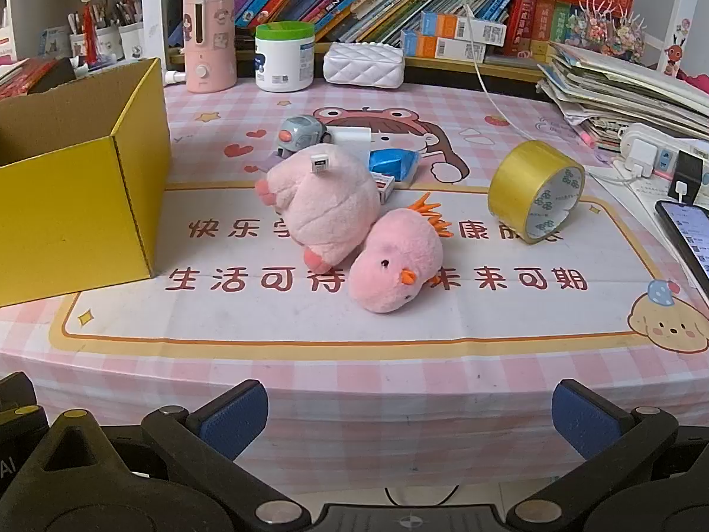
Question: If the pink plush pig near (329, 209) were picked up and set down at the yellow cardboard box near (57, 177), which way would it have moved across the image: left or right?
Answer: left

Question: When the yellow tape roll is moved to the white jar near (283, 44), is the motion up or down in the image?
Answer: up

Question: Which horizontal direction does the pink plush pig take toward the yellow tape roll in this image, right or left?
Answer: right

Question: The white jar won't move. To reach it, does the yellow cardboard box near (57, 177) go up or down in the image?
Answer: up

Question: With the yellow cardboard box near (57, 177) as the goal, is the required motion of the white jar to the left or to the right in the image?
Answer: left

Question: Is the pink plush pig narrow enough relative to a 2 inches gripper opening? Reply YES or NO.
Answer: NO

Question: If someone dragged the yellow tape roll to the white jar, would that drag bring the object closer to the camera or farther from it?
Answer: farther

Question: The white jar doesn't move. Which direction in the frame, up or down, does the pink plush pig have to travel to reach it?
Answer: up

